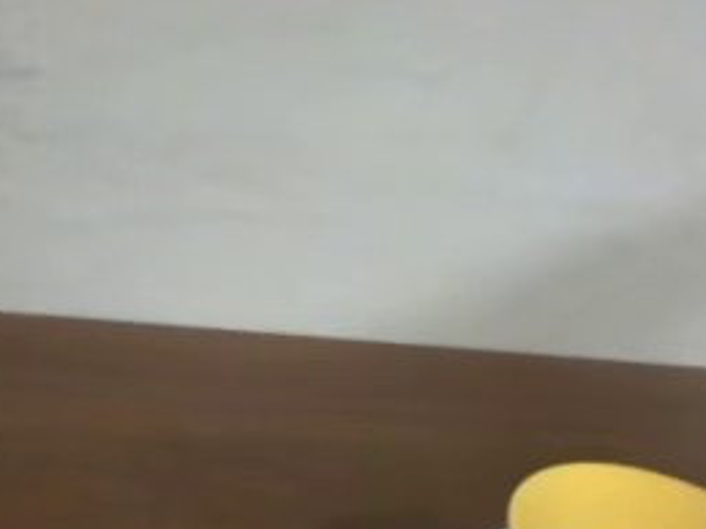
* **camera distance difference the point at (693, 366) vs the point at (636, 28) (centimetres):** 12.7
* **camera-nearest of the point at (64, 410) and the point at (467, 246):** point at (64, 410)
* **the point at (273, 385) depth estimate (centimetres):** 58.5
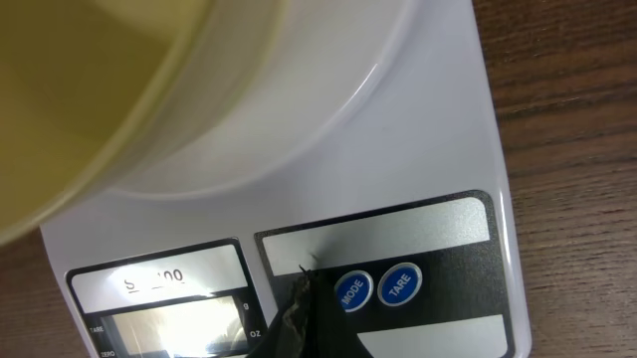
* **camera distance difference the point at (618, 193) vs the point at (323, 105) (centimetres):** 2.1
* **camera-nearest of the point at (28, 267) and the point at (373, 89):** point at (373, 89)
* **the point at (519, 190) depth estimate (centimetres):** 10.5
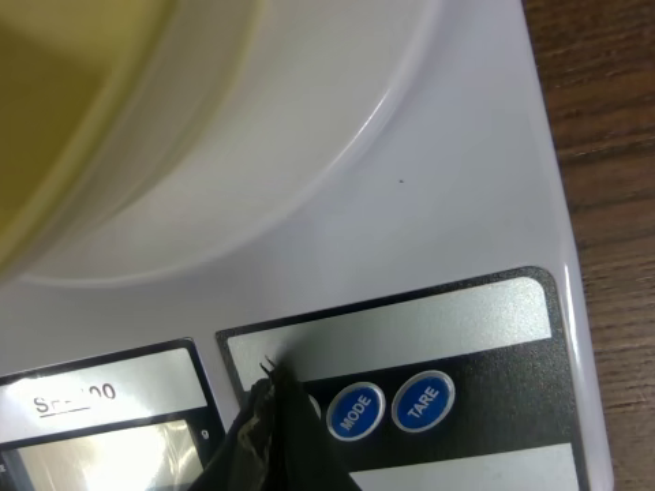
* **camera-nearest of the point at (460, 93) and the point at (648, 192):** point at (460, 93)
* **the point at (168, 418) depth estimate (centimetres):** 10.1
